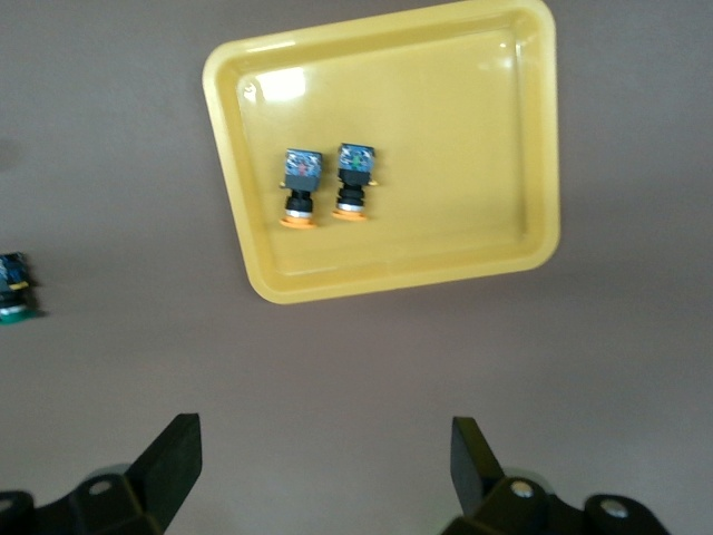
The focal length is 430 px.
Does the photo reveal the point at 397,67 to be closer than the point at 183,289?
Yes

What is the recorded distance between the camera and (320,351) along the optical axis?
0.521m

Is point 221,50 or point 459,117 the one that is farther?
point 459,117

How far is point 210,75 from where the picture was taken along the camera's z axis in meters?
0.405

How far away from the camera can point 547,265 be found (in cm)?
48.6

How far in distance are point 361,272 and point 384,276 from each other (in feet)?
0.095

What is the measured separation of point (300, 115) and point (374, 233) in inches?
5.78

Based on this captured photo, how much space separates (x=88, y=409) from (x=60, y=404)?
0.036 m

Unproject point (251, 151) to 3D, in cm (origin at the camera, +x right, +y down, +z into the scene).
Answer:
(-11.4, -12.5, 45.4)

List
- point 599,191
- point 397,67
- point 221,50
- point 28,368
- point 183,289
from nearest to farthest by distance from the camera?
point 221,50, point 397,67, point 599,191, point 183,289, point 28,368

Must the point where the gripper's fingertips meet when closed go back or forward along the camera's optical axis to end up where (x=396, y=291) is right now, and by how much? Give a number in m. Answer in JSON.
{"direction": "forward", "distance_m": 0.333}

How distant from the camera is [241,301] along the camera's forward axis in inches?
19.83

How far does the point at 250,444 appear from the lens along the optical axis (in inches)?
22.06

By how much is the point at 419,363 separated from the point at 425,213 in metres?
0.183

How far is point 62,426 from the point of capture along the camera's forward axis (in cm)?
55.7

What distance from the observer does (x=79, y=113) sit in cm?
44.6

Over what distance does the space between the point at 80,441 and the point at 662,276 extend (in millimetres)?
750

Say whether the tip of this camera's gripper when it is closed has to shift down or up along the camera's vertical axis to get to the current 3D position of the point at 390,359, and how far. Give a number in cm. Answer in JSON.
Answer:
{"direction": "down", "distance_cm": 4.9}

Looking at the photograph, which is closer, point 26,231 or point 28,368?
point 26,231

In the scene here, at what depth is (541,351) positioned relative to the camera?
516 mm

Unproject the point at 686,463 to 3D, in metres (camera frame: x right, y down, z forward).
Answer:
(0.428, 0.253, 0.559)

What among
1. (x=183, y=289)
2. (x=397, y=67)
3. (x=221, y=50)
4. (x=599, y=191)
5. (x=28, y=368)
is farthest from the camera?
(x=28, y=368)

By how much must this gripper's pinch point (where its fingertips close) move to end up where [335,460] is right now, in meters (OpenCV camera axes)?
(-0.020, 0.193, 0.402)

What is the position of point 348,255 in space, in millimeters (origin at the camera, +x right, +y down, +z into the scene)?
(-13, -15, 488)

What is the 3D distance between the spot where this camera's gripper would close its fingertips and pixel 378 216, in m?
0.333

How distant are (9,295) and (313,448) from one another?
398mm

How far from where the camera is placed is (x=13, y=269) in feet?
1.570
